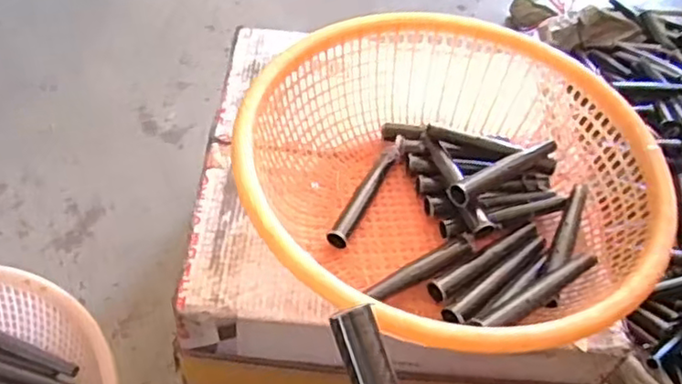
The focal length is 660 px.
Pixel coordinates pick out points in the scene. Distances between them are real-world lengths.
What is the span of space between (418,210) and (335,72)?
182 mm

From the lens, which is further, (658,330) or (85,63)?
(85,63)

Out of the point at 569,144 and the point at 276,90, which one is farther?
the point at 569,144

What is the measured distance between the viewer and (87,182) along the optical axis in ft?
3.498

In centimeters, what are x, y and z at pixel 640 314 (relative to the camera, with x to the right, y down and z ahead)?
(43.5, 17.7, 96.8)

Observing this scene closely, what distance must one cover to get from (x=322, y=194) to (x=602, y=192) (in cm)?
29.8

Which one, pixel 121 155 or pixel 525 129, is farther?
pixel 121 155

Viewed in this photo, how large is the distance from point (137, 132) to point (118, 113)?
5.7 centimetres

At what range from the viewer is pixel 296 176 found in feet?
2.409

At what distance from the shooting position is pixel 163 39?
128.9cm

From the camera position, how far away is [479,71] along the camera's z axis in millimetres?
778

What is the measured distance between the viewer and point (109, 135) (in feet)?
3.685

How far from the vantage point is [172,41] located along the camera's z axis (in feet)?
4.232

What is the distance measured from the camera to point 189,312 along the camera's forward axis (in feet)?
2.063

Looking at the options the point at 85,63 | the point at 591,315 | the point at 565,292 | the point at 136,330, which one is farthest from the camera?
the point at 85,63

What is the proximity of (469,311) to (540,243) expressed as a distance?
0.120m

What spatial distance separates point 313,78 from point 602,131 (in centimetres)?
31.7

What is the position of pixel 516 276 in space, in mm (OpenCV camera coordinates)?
(177, 85, 672)

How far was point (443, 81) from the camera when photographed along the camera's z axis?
0.792 m

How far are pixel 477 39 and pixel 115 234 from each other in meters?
0.616

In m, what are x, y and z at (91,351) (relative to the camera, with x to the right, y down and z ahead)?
(-0.292, 0.187, 0.770)

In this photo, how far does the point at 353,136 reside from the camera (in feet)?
2.602

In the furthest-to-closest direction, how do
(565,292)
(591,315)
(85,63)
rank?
(85,63)
(565,292)
(591,315)
